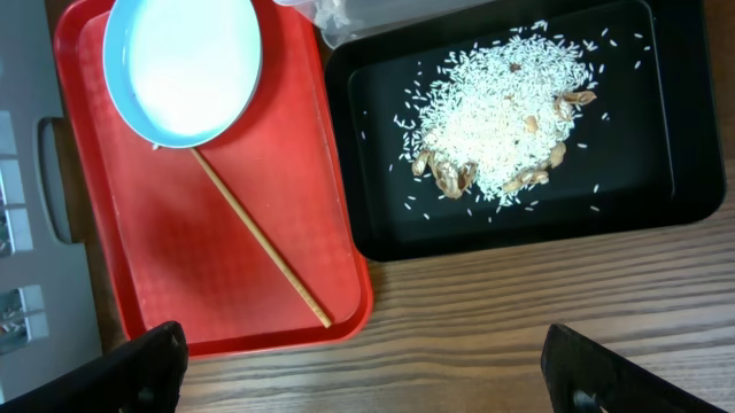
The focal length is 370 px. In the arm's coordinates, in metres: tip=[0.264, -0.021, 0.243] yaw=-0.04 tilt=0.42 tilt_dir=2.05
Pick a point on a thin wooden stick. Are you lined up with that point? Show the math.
Thin wooden stick: pixel (227, 195)
Going straight down, the gripper lands at: (424, 225)
Error right in the picture ≈ -0.204 m
Error up in the picture ≈ 0.024 m
Picture right, in the arm's axes = (cos(yaw), sin(yaw)) = (cos(-0.04), sin(-0.04)) = (0.999, -0.040)
Picture up, in the arm's axes = (-sin(yaw), cos(yaw)) = (0.040, 0.999)
Move = error right × picture right + error up × picture up = -0.204 × (0.999, -0.040) + 0.024 × (0.040, 0.999) = (-0.203, 0.032) m
Target = tip + move = (0.264, -0.021) + (-0.203, 0.032) = (0.061, 0.011) m
Distance to move = √((-0.203)² + 0.032²) = 0.206 m
Lined up (within 0.02 m)? 0.206 ≥ 0.02, so no
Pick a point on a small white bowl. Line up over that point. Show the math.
Small white bowl: pixel (182, 49)
Going straight down, the gripper lands at: (424, 225)
Error right in the picture ≈ -0.253 m
Error up in the picture ≈ 0.175 m
Picture right, in the arm's axes = (cos(yaw), sin(yaw)) = (cos(-0.04), sin(-0.04)) = (0.999, -0.040)
Picture up, in the arm's axes = (-sin(yaw), cos(yaw)) = (0.040, 0.999)
Move = error right × picture right + error up × picture up = -0.253 × (0.999, -0.040) + 0.175 × (0.040, 0.999) = (-0.246, 0.185) m
Target = tip + move = (0.264, -0.021) + (-0.246, 0.185) = (0.018, 0.164) m
Distance to move = √((-0.246)² + 0.185²) = 0.308 m
Lined up already (within 0.02 m)? 0.308 ≥ 0.02, so no
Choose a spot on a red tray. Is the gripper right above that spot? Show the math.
Red tray: pixel (195, 274)
Going straight down, the gripper lands at: (424, 225)
Error right in the picture ≈ -0.249 m
Error up in the picture ≈ -0.065 m
Picture right, in the arm's axes = (cos(yaw), sin(yaw)) = (cos(-0.04), sin(-0.04)) = (0.999, -0.040)
Picture up, in the arm's axes = (-sin(yaw), cos(yaw)) = (0.040, 0.999)
Move = error right × picture right + error up × picture up = -0.249 × (0.999, -0.040) + (-0.065) × (0.040, 0.999) = (-0.251, -0.055) m
Target = tip + move = (0.264, -0.021) + (-0.251, -0.055) = (0.013, -0.076) m
Distance to move = √((-0.251)² + (-0.055)²) = 0.257 m
Lined up (within 0.02 m)? 0.257 ≥ 0.02, so no
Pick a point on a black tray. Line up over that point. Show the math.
Black tray: pixel (651, 156)
Going straight down, the gripper lands at: (424, 225)
Error right in the picture ≈ 0.178 m
Error up in the picture ≈ 0.062 m
Picture right, in the arm's axes = (cos(yaw), sin(yaw)) = (cos(-0.04), sin(-0.04)) = (0.999, -0.040)
Picture up, in the arm's axes = (-sin(yaw), cos(yaw)) = (0.040, 0.999)
Move = error right × picture right + error up × picture up = 0.178 × (0.999, -0.040) + 0.062 × (0.040, 0.999) = (0.180, 0.055) m
Target = tip + move = (0.264, -0.021) + (0.180, 0.055) = (0.444, 0.034) m
Distance to move = √(0.180² + 0.055²) = 0.188 m
Lined up already (within 0.02 m)? 0.188 ≥ 0.02, so no
